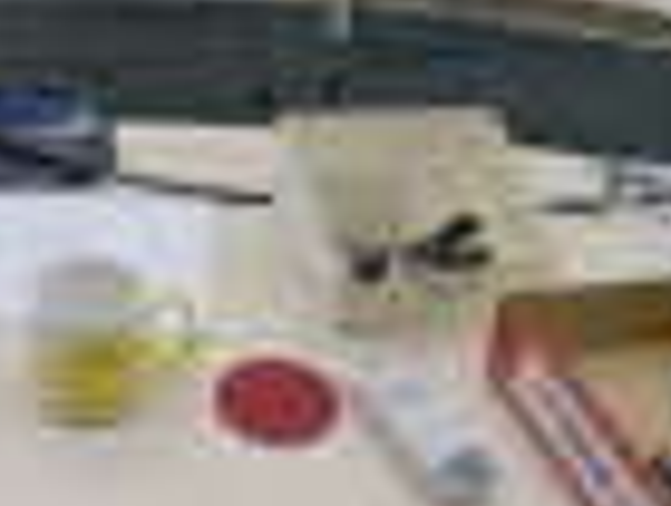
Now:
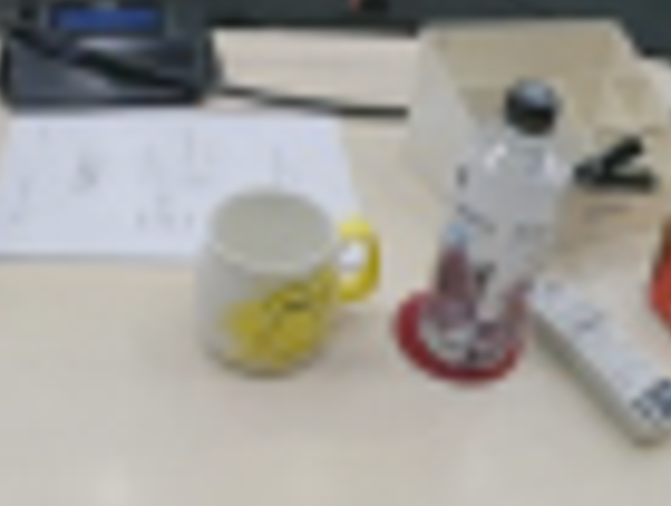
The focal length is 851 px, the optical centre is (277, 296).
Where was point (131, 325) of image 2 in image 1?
out of view
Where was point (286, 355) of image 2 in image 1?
[98, 406]
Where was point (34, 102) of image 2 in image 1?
out of view
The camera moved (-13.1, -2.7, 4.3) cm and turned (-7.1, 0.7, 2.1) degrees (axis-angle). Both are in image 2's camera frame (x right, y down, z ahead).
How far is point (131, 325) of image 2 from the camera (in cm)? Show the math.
Match in image 1: out of view, so can't triangulate
Estimated depth: about 55.7 cm
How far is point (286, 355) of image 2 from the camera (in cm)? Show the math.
Match in image 1: (98, 406)
Lens distortion: small
Without the rotation = (98, 406) rotated by (7.1, -0.7, -2.1) degrees = (91, 307)
Disparity in x = 91 - 286 = -195 px
Pixels from centre = 91 - 277 = -186 px
Depth = (focal length * move right - pixels from centre * move ahead) / disparity = (851 * (-13.1) - (-186) * 4.3) / (-195) = (-11148.1 - (-799.8)) / (-195) = -10348.3 / (-195) = 53.1 cm
